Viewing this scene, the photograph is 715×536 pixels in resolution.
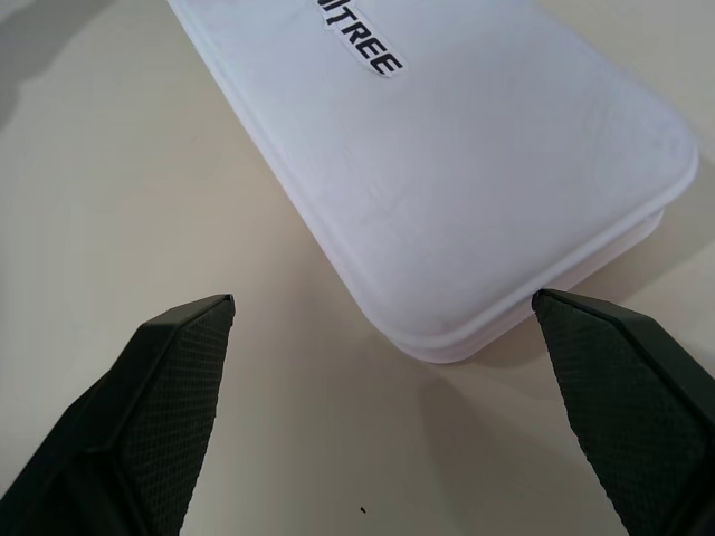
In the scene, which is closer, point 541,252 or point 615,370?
point 615,370

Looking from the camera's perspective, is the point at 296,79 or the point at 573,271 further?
the point at 296,79

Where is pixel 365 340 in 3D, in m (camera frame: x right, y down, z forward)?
(0.004, 0.021, 0.126)

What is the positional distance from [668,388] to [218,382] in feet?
0.263

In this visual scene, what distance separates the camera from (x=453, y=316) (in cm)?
9.9

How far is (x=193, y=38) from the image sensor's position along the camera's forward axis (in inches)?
6.75

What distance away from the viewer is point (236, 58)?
15.7 cm

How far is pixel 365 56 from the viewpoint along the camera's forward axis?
5.58 inches

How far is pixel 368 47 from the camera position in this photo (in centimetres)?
14.3

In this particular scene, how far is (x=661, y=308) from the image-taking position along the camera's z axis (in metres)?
0.116

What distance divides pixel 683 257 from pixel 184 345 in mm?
129

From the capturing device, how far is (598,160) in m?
0.107

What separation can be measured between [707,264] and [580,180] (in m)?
0.048

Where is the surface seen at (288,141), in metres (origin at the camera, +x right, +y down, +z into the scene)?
(-0.019, -0.038, 0.134)

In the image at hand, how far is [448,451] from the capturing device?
0.348 ft

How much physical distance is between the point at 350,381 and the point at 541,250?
6.0cm

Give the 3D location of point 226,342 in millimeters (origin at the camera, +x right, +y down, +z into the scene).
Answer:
(-28, 17, 99)

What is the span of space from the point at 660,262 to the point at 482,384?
0.062m

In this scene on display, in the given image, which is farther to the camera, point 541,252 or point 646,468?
point 541,252

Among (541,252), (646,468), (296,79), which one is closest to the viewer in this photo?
(646,468)

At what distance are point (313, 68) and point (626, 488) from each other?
13.8cm

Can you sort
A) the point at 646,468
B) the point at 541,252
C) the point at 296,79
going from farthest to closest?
the point at 296,79, the point at 541,252, the point at 646,468

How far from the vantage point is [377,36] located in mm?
145
